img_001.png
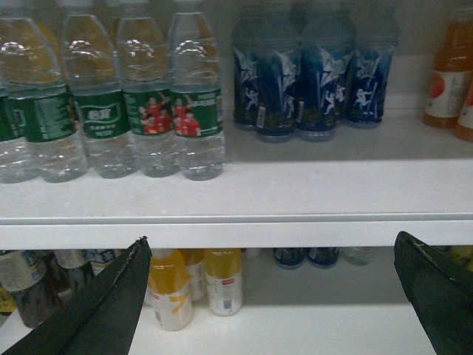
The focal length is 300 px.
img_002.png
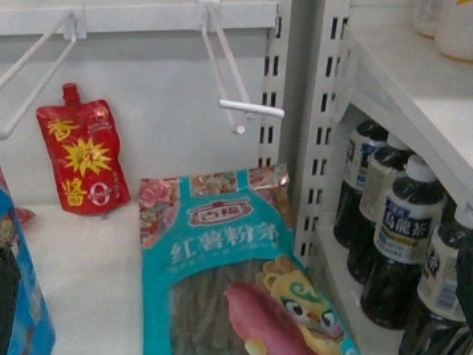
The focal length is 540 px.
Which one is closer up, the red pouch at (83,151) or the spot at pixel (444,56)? The spot at pixel (444,56).
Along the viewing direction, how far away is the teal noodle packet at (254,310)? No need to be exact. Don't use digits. Fifty-two centimetres.
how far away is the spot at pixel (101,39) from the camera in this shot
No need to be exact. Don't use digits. Sixty-two centimetres.
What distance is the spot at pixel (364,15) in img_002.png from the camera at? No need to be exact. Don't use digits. Sixty-five centimetres.
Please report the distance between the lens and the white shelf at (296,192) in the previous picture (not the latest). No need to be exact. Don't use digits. Thirty-seven centimetres.
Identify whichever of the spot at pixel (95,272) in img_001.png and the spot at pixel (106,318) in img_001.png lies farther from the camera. The spot at pixel (95,272) in img_001.png.
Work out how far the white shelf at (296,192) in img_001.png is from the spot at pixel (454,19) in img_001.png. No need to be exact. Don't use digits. Forty-one centimetres.
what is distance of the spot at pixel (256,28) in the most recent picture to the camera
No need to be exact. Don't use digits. Sixty-four centimetres.
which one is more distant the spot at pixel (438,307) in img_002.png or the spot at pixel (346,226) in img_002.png The spot at pixel (346,226) in img_002.png.
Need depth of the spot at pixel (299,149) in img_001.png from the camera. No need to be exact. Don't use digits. Forty-nine centimetres.
